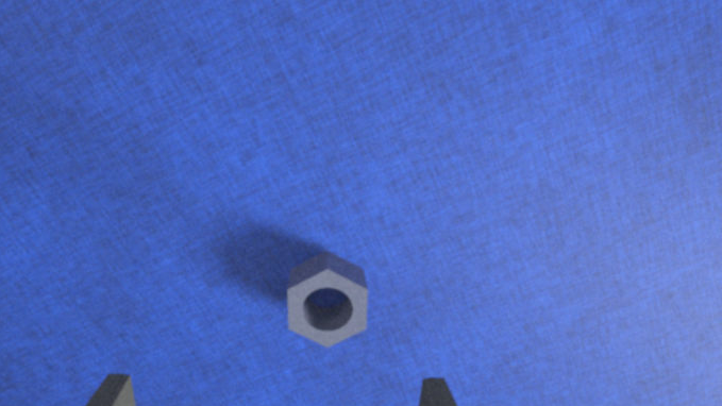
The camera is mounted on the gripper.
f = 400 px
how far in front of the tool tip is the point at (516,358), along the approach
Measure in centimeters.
~6.8 centimeters
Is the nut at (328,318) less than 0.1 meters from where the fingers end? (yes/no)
yes
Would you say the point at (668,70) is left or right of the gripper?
right
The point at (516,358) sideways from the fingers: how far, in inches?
right by 5.0 inches
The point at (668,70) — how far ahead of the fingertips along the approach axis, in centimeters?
~7.2 centimeters
